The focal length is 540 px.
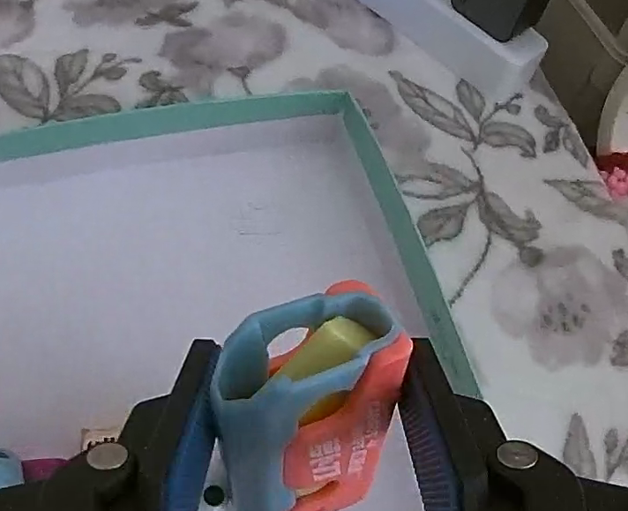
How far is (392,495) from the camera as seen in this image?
0.564 ft

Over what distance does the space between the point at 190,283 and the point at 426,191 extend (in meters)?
0.113

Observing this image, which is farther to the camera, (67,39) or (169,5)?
(169,5)

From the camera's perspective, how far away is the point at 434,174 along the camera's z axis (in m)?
0.248

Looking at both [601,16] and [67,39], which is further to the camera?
[601,16]

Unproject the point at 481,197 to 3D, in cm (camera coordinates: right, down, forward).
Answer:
(7.8, -2.6, 24.5)

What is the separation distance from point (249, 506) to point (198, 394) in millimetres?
37

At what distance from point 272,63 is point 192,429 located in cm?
22.1

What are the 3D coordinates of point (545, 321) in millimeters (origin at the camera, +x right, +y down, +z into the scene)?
(98, 29, 216)

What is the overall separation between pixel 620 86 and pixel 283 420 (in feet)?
0.914

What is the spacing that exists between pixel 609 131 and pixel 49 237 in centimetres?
29.8

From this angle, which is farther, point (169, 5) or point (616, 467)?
point (169, 5)

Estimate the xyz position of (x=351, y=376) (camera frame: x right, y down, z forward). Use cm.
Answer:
(0.7, 2.2, 9.7)

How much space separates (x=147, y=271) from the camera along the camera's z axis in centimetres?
20.0

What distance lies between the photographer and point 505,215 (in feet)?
0.792

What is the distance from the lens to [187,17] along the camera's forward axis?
10.97 inches

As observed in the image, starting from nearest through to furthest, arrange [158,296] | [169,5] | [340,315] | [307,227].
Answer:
[340,315] < [158,296] < [307,227] < [169,5]

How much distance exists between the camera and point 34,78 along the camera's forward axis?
0.241 meters

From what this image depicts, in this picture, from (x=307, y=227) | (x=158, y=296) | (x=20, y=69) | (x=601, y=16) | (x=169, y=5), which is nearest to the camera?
(x=158, y=296)

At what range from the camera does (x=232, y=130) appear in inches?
8.69

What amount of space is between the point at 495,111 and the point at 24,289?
0.807 feet

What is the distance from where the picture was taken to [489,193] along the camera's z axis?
24.7 centimetres

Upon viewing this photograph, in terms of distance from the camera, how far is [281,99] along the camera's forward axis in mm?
215
